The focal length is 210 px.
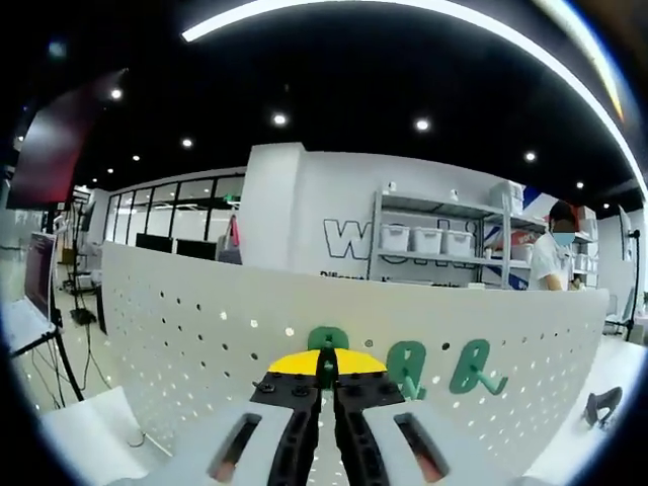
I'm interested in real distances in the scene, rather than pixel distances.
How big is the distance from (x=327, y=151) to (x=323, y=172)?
1.136 ft

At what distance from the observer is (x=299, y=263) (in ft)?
8.629

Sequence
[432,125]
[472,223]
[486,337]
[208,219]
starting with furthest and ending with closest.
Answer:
[208,219] → [472,223] → [432,125] → [486,337]

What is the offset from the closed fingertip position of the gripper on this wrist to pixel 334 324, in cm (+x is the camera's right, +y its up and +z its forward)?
(-0.7, 1.0, -0.1)

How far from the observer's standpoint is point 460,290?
0.115 metres

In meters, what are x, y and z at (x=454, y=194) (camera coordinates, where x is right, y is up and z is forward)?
(1.297, 0.566, 1.866)

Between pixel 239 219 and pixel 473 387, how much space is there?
273.5 cm

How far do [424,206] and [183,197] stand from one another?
4.245m

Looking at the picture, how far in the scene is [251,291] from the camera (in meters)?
0.136

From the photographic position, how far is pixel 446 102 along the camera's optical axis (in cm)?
169.1

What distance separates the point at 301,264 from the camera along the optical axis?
2.625 metres

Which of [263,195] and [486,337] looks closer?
[486,337]

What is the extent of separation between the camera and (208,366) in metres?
0.140

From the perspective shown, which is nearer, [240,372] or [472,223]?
[240,372]

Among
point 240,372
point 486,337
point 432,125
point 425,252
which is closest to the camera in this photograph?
point 486,337

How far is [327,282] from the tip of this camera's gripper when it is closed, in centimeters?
3.7

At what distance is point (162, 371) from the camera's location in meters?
0.151

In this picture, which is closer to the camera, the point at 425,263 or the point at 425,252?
the point at 425,252

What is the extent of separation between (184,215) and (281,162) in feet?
8.132

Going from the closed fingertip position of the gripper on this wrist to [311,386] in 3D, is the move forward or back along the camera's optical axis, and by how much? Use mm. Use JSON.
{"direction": "back", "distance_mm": 58}

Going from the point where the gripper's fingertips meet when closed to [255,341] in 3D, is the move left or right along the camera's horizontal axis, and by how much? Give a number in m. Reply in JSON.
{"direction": "left", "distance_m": 0.061}

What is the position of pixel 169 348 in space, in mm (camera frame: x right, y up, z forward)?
(-152, -95, 149)

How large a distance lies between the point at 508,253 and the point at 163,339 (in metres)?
2.609

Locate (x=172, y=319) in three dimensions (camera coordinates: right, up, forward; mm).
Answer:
(-139, -62, 148)

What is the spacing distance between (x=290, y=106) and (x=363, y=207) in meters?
1.589

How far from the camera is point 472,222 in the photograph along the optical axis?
234.0cm

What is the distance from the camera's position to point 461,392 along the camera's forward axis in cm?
10.8
